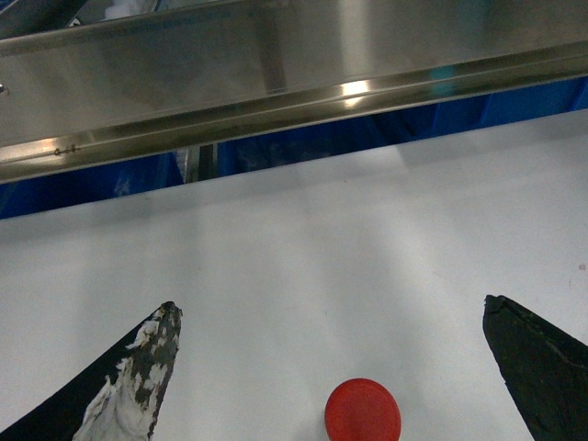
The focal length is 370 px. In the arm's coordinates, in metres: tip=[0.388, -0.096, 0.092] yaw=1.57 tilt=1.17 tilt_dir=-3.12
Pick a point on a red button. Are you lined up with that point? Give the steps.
Red button: at (362, 412)
Where the gripper would land if it went straight down: (339, 400)
Offset right in the picture ≈ 0.010 m
Offset up in the picture ≈ -0.006 m
Picture right, in the arm's axes = (cos(yaw), sin(yaw)) = (cos(1.57), sin(1.57)) = (0.001, 1.000)
Picture up, in the arm's axes = (-sin(yaw), cos(yaw)) = (-1.000, 0.001)
Move = offset right · picture right + offset up · picture up = 0.010 · (0.001, 1.000) + (-0.006) · (-1.000, 0.001) = (0.006, 0.010) m
Goal = tip + move = (0.388, -0.096) + (0.006, 0.010) = (0.394, -0.086) m
Length of the move = √(0.006² + 0.010²) = 0.012 m
Lined up (within 0.02 m)? 0.012 < 0.02, so yes
